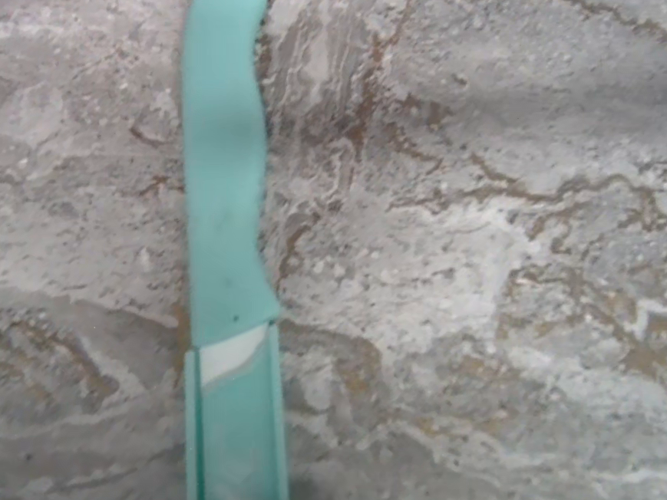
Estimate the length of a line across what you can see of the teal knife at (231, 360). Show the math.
True size ≈ 1.9 cm
Opposite edges: (185, 363), (278, 358)
Apparent size = √((278 - 185)² + (363 - 358)²) = 93 px
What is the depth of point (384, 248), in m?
0.11
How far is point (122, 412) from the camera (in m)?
0.10
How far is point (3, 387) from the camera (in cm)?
10.4
